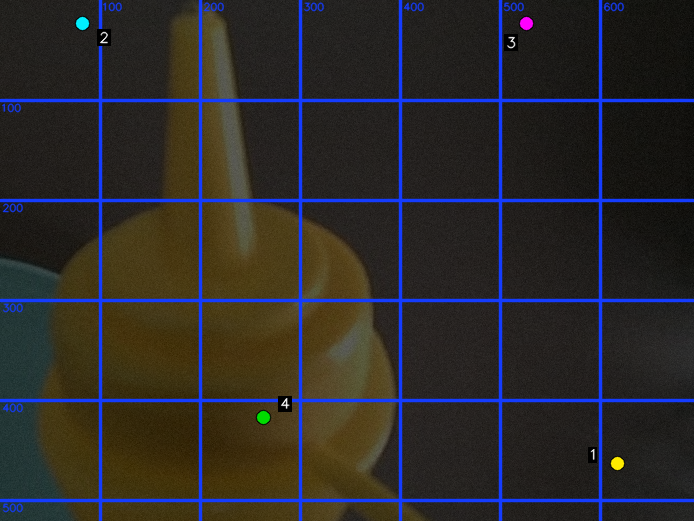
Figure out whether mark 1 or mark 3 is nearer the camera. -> Mark 3.
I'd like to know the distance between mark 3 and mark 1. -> Approx. 26.8 cm.
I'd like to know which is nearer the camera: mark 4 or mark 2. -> Mark 4.
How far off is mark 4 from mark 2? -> Approx. 31.5 cm.
